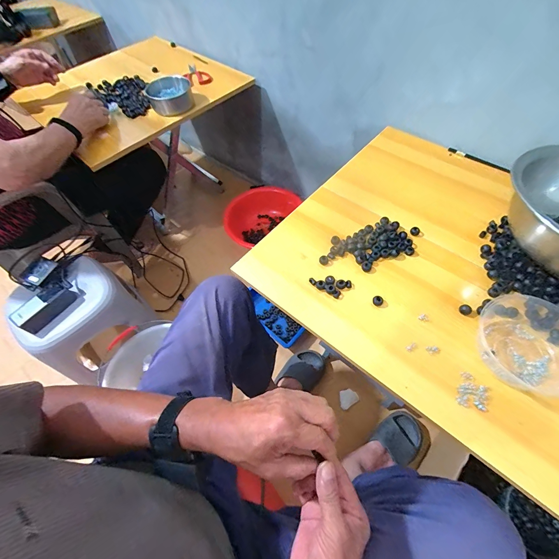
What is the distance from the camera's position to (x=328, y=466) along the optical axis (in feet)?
0.973

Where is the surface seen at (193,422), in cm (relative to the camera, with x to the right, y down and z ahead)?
(-9.3, 15.5, 30.8)

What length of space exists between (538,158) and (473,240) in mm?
156

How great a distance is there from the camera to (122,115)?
0.829 m

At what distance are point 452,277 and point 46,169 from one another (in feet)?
2.929

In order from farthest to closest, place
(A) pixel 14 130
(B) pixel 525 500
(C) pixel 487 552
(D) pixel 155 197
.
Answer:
(D) pixel 155 197 → (A) pixel 14 130 → (B) pixel 525 500 → (C) pixel 487 552

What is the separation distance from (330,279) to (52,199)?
2.443 feet

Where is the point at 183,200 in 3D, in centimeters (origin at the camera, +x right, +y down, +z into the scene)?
(-46.4, -38.1, 137.4)

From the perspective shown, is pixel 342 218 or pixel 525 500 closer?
pixel 342 218

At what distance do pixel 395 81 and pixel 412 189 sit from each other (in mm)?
280

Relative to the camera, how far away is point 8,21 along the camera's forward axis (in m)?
1.381

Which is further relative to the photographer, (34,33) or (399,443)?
(34,33)

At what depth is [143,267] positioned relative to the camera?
3.628 feet

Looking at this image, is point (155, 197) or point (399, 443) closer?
point (399, 443)

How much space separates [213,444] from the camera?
0.960ft

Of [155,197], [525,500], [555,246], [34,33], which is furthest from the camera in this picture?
[34,33]

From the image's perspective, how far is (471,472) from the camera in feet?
2.235

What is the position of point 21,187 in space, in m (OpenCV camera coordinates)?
(-0.573, -0.203, 0.631)

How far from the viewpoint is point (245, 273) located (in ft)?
1.723

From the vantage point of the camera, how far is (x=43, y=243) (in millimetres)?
807

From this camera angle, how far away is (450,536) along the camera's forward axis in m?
0.326

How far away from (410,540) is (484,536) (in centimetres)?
8.0

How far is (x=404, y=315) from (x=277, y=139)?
2.823 ft
